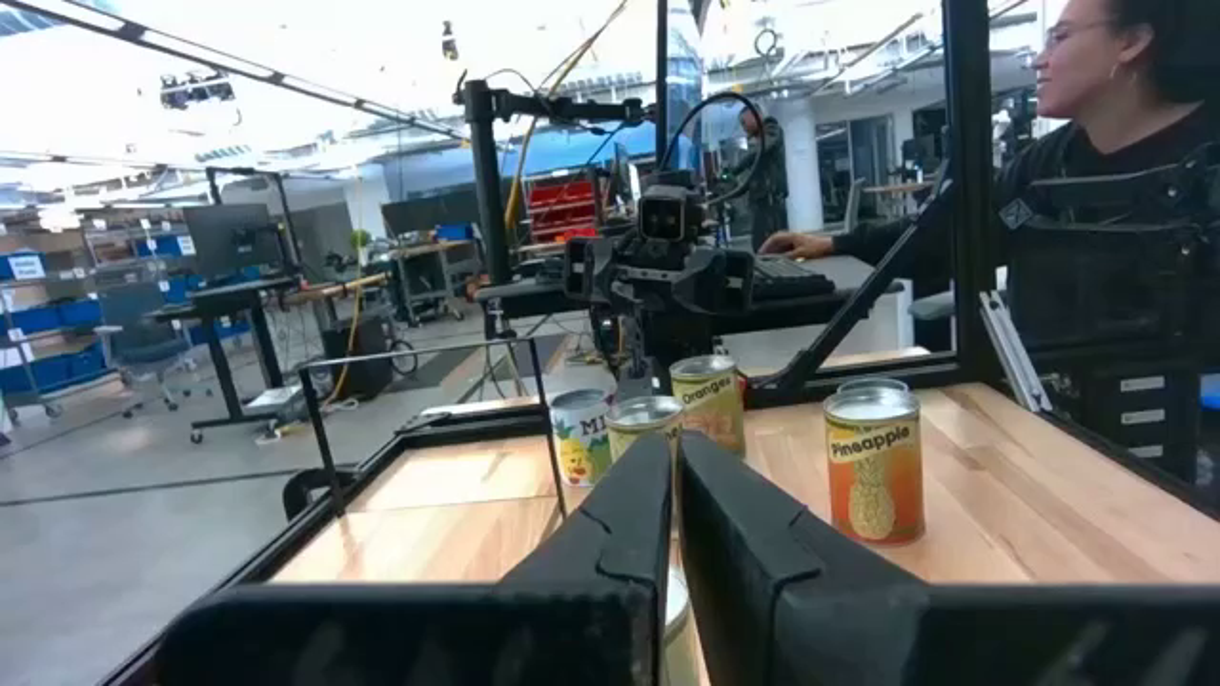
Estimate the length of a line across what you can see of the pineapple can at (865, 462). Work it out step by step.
Physical size ≈ 6.4 cm
Edges: (827, 464), (921, 460)
Size in pixels = √((921 - 827)² + (464 - 460)²) = 94 px
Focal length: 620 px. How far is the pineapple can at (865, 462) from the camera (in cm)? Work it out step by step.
Distance = focal length × physical size / size in pixels = 620 × 6.4 / 94 = 42.2 cm
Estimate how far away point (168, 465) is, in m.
3.728
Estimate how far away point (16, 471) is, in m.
4.111
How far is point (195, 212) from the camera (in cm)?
374.5
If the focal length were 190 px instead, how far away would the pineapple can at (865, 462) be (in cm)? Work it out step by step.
Distance = focal length × physical size / size in pixels = 190 × 6.4 / 94 = 12.9 cm
